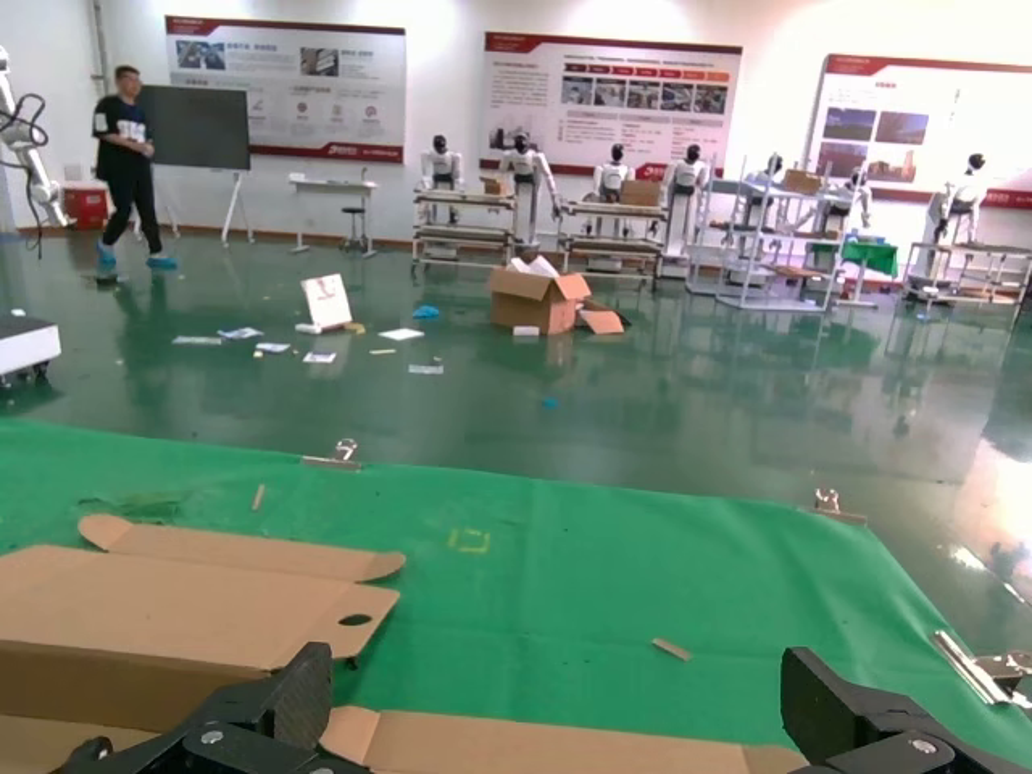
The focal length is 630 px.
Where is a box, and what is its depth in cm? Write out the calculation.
Pixel: (524, 299)
Edges: (492, 298), (574, 305)
Size in pixels = sqrt((574 - 492)**2 + (305 - 298)**2) = 82 px
True size ~ 57.4 cm
Distance = focal length * true size / size in pixels = 630 * 57.4 / 82 = 441.0 cm
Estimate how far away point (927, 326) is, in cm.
508.2
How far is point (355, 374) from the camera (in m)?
3.470
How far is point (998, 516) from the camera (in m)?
2.411
